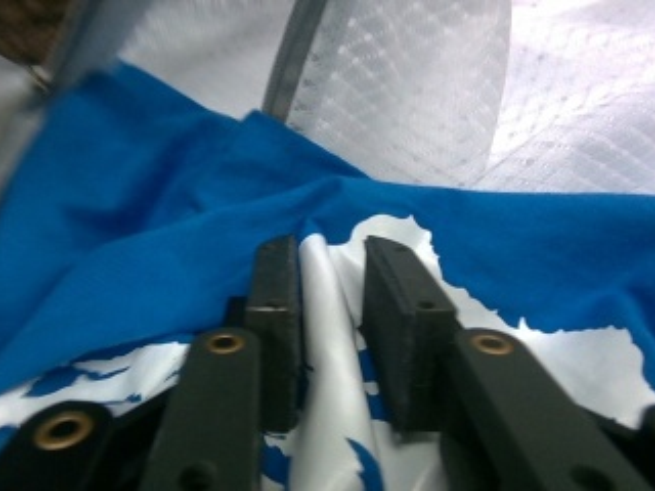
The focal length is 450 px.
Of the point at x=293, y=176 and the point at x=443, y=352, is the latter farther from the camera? no
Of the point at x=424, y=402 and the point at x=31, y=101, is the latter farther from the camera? yes
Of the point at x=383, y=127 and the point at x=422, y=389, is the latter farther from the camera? no
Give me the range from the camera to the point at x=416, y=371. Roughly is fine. 71 mm
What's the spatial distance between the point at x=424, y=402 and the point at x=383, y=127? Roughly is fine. 120 mm
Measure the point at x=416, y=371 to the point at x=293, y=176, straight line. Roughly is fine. 91 mm
